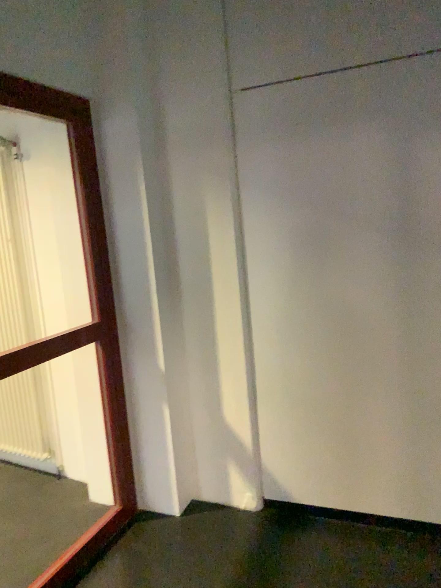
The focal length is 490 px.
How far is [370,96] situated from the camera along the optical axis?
2.10 m

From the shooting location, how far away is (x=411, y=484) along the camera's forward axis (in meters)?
2.27

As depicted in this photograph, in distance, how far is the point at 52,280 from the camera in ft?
9.46

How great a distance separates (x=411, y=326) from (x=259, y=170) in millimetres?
1002

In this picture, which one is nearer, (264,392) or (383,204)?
(383,204)

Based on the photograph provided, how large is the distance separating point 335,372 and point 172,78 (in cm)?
165

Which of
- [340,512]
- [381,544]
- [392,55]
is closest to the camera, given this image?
[392,55]

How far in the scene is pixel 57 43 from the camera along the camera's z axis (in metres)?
2.17

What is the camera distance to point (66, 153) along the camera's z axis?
2.50 metres

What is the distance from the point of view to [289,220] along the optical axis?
7.62 ft

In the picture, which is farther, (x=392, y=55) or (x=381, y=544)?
(x=381, y=544)

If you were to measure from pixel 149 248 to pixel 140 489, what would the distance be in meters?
1.32

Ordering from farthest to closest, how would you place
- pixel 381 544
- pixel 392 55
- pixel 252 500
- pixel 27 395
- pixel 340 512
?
pixel 27 395 → pixel 252 500 → pixel 340 512 → pixel 381 544 → pixel 392 55

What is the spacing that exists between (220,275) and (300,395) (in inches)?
28.3

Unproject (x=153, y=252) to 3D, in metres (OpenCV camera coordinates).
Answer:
(-0.34, -0.18, 2.53)

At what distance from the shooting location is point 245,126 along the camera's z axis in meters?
2.33

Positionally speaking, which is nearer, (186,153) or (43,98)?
(43,98)

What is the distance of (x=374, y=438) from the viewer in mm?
2316

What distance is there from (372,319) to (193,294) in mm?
898

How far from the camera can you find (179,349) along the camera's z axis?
259cm

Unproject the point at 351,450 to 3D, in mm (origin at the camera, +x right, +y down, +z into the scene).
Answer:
(641, 790, 2369)

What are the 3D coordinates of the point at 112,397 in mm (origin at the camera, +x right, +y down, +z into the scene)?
(-567, 582, 2584)

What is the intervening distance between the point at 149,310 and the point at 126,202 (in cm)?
56
